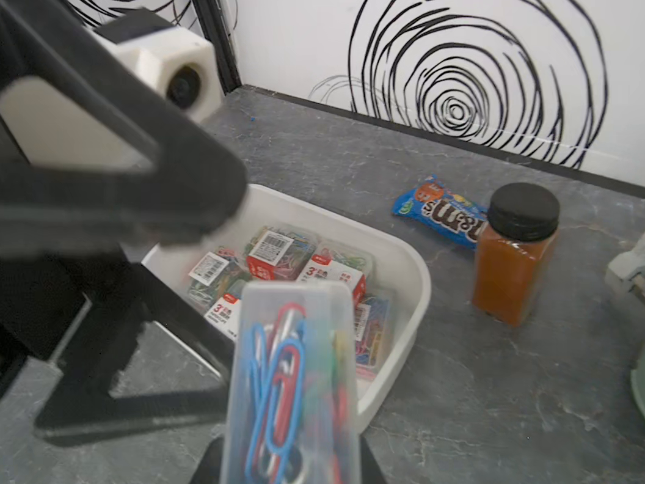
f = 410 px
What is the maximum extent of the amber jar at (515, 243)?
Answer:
approx. 10.5 centimeters
